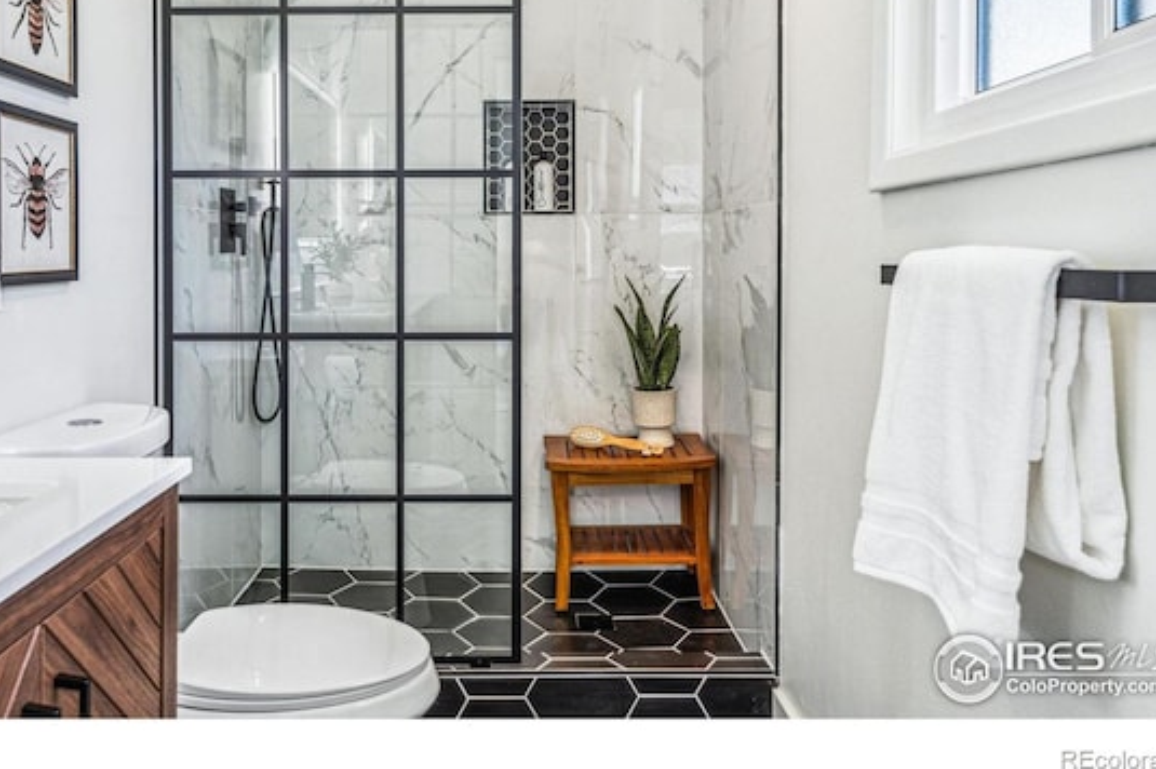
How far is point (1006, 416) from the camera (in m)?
0.860
